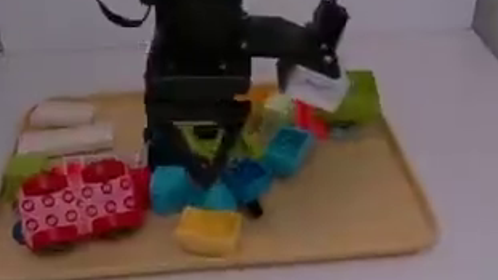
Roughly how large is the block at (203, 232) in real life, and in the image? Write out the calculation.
Actual size ≈ 5.1 cm
Edge pixels: (175, 229), (239, 236)
Size in the image = √((239 - 175)² + (236 - 229)²) = 64 px
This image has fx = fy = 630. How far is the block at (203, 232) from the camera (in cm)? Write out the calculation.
Distance = focal length × actual size / size in the image = 630 × 5.1 / 64 = 50.2 cm
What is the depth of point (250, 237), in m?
0.525
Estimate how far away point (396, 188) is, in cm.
57.0
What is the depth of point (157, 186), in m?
0.543
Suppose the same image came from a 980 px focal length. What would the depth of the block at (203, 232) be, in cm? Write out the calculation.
Distance = focal length × actual size / size in the image = 980 × 5.1 / 64 = 78.1 cm
